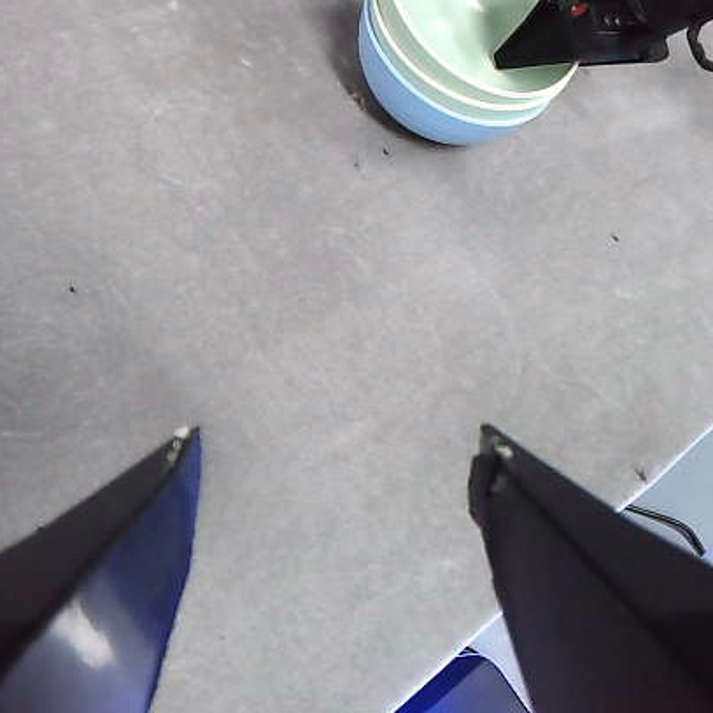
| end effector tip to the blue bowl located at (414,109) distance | 381 millimetres |
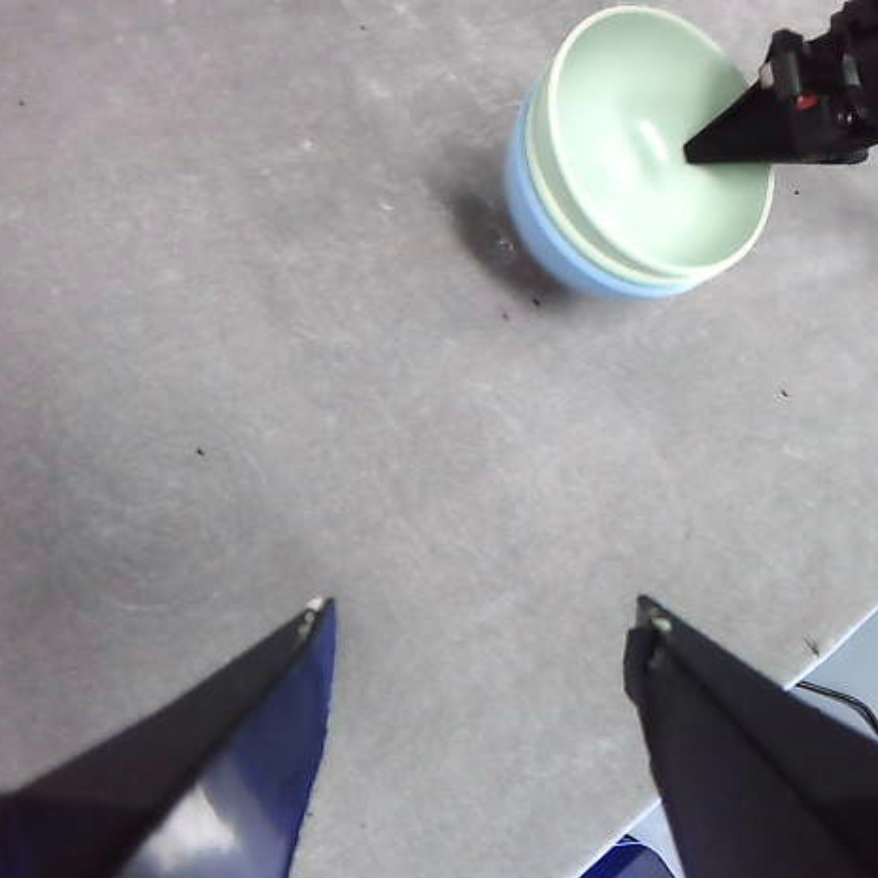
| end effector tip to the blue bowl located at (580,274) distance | 339 millimetres |
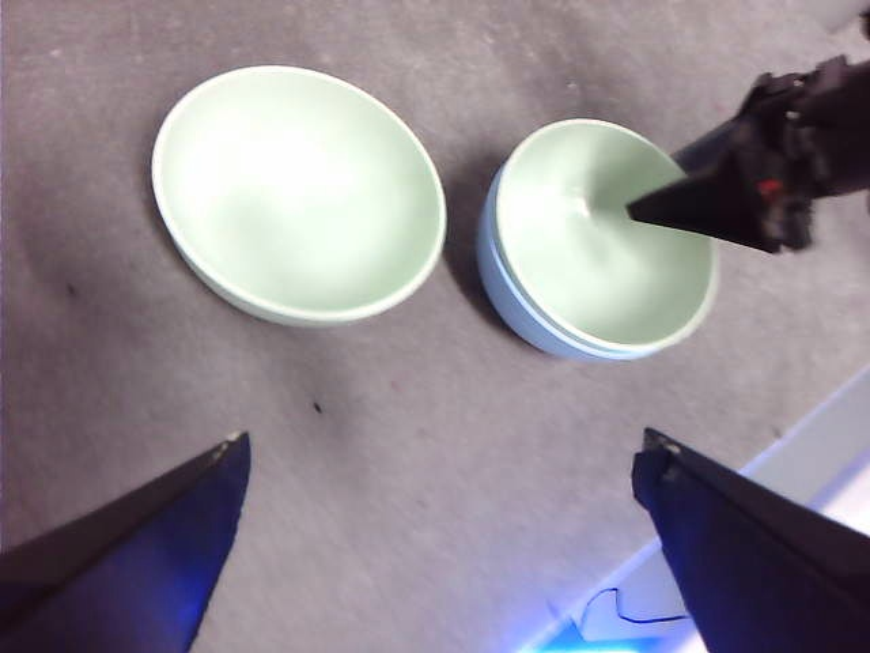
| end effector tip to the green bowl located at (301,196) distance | 247 millimetres |
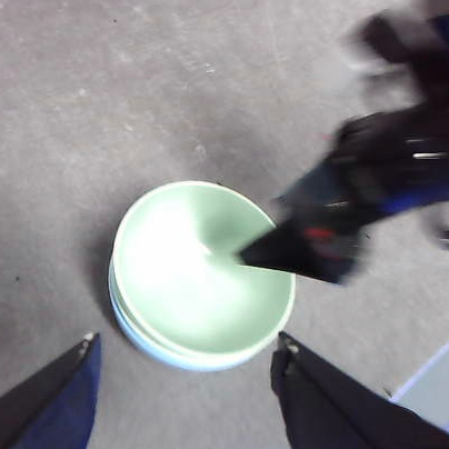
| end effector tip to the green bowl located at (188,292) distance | 288 millimetres |
